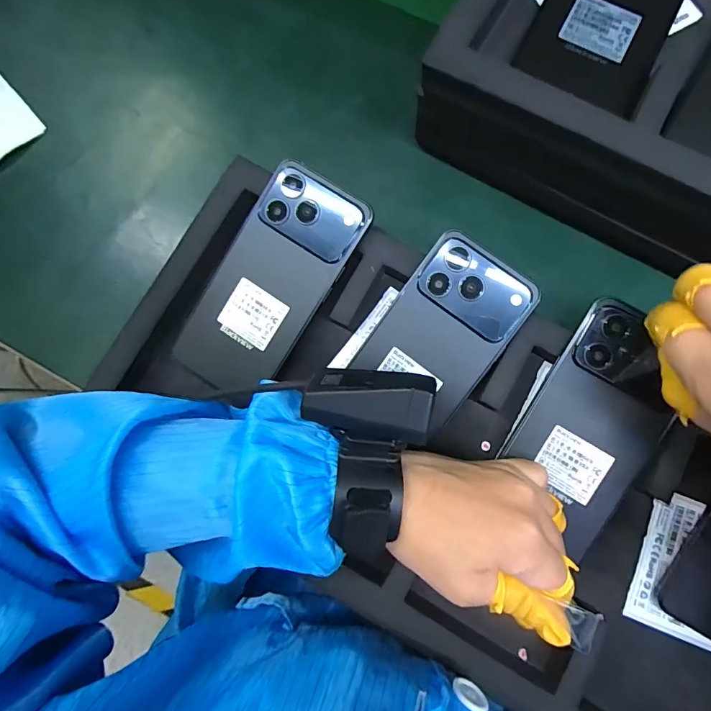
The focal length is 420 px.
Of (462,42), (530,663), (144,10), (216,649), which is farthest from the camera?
(144,10)

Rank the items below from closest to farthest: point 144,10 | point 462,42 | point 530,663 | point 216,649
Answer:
point 462,42, point 216,649, point 530,663, point 144,10

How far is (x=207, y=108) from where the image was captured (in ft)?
1.134

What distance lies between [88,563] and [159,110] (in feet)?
1.093

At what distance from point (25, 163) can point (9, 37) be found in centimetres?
11.0

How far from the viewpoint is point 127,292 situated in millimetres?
362

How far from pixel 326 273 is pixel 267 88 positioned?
179 millimetres

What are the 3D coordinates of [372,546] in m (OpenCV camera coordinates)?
(0.010, 0.094, 0.214)

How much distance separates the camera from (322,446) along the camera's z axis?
0.240m

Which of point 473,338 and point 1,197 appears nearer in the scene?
point 473,338

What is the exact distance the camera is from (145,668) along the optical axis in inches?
8.07

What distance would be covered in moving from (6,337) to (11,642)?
28.1 cm

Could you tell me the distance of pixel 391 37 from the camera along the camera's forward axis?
33.7 cm

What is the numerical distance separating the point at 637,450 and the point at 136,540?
0.932 feet

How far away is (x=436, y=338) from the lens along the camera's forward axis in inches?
10.73

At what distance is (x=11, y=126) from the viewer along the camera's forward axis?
0.371 metres

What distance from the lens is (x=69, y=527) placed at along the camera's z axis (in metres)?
0.214

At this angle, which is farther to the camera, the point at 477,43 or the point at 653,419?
the point at 653,419

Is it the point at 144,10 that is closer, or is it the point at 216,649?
the point at 216,649

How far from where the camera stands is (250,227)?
0.292 meters

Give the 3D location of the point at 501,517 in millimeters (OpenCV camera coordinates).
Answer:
(75, 81, 210)

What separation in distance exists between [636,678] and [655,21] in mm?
406

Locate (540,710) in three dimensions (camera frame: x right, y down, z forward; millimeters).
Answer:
(108, 204, 247)
